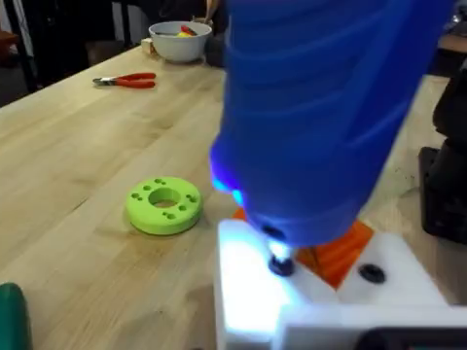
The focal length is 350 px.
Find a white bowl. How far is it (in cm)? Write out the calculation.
Pixel: (180, 39)
Opposite edges: (153, 42), (205, 42)
Apparent size = 205 - 153 = 52 px
Physical size ≈ 12.3 cm
Distance from the camera = focal length × physical size / apparent size = 350 × 12.3 / 52 = 82.8 cm
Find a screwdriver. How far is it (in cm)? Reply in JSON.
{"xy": [320, 107], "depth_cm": 9.0}
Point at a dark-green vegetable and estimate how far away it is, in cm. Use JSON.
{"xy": [4, 316], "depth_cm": 28.1}
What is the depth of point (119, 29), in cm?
283.2
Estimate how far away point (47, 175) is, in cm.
48.6
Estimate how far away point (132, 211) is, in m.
0.399
